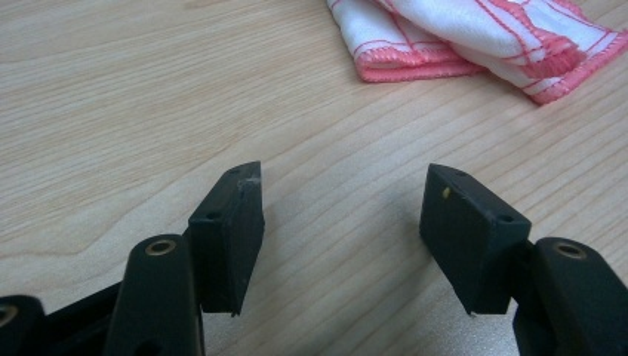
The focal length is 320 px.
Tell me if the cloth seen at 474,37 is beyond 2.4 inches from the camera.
yep
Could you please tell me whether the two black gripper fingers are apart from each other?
Yes, the two black gripper fingers are apart, with a gap between them.
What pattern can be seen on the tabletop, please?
The tabletop has a light wood-grain pattern.
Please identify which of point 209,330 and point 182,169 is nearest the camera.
point 209,330
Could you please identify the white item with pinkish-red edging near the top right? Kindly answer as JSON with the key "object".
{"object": "folded cloth"}
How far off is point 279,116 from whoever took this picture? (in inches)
5.1 inches
